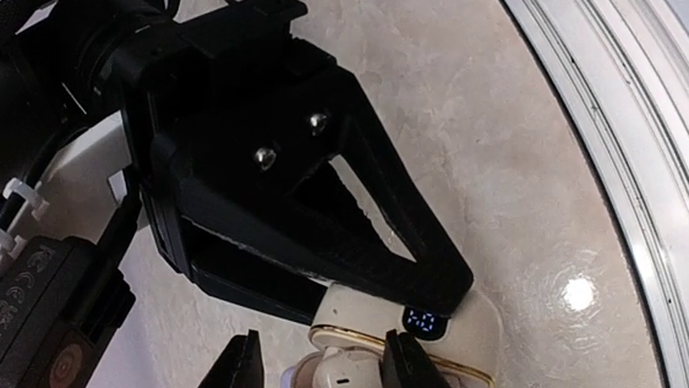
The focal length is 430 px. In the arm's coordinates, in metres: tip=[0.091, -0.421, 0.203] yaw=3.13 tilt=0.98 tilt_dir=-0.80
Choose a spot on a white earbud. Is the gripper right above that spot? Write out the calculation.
White earbud: at (345, 381)
Where the gripper would land: (346, 343)
Error right in the picture ≈ -0.002 m
Error up in the picture ≈ -0.012 m
Picture right, in the arm's axes = (cos(yaw), sin(yaw)) = (cos(3.13), sin(3.13)) = (-1.000, 0.012)
Picture up, in the arm's axes = (-sin(yaw), cos(yaw)) = (-0.012, -1.000)
Move = error right × picture right + error up × picture up = -0.002 × (-1.000, 0.012) + (-0.012) × (-0.012, -1.000) = (0.002, 0.012) m
Goal = tip + move = (0.091, -0.421) + (0.002, 0.012) = (0.093, -0.409) m
Distance to move = √(0.002² + 0.012²) = 0.012 m
Lined up (within 0.02 m)? 0.012 < 0.02, so yes
